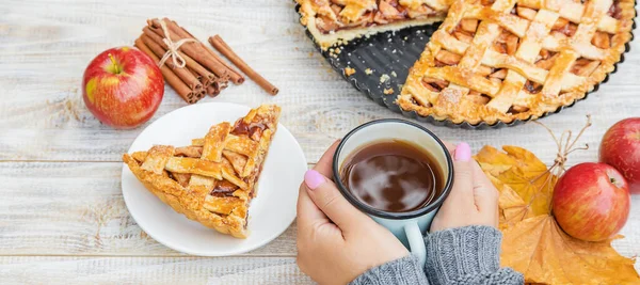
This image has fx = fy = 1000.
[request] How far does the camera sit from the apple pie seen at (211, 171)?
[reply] 85.8 cm
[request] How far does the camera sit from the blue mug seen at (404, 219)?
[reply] 72.8 cm
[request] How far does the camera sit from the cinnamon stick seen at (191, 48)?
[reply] 96.5 cm
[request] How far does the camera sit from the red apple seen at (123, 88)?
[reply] 89.5 cm
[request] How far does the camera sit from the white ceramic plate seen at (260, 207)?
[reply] 87.5 cm
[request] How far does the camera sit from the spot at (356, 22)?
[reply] 99.7 cm
